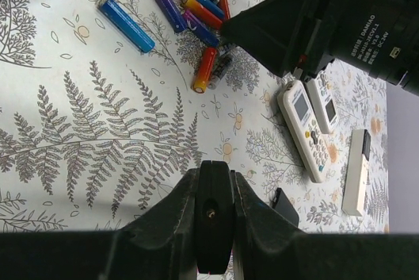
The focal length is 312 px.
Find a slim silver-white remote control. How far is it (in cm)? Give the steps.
Location: (357, 174)
Endpoints: (346, 171), (368, 173)
Size in pixels = sqrt((368 - 346)**2 + (173 - 171)**2) = 22 px
Actual size ~ 3.7 cm
Distance from the camera = focal length * actual size / size in pixels = 312 * 3.7 / 22 = 52.5 cm
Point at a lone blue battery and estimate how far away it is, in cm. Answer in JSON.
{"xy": [127, 24], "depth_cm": 21.2}
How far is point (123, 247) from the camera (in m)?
0.039
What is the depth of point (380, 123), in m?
0.706
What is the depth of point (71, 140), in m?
0.186
